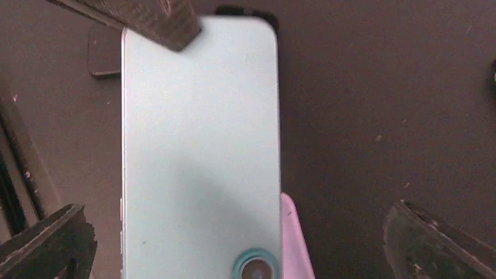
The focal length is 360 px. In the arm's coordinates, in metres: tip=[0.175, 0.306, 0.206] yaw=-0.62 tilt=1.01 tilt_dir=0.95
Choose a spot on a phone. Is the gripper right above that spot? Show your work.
Phone: at (201, 219)
Where the gripper would land: (239, 251)
Offset right in the picture ≈ -0.015 m
Offset up in the picture ≈ 0.010 m
Picture right, in the arm's axes = (cos(yaw), sin(yaw)) = (cos(-0.62), sin(-0.62)) = (0.814, -0.581)
Picture up, in the arm's axes = (-sin(yaw), cos(yaw)) = (0.581, 0.814)
Move = offset right × picture right + offset up × picture up = -0.015 × (0.814, -0.581) + 0.010 × (0.581, 0.814) = (-0.006, 0.017) m
Target = tip + move = (0.175, 0.306) + (-0.006, 0.017) = (0.169, 0.323) m
Length of the move = √((-0.006)² + 0.017²) = 0.018 m
Lined up (within 0.02 m)? 0.018 < 0.02, so yes
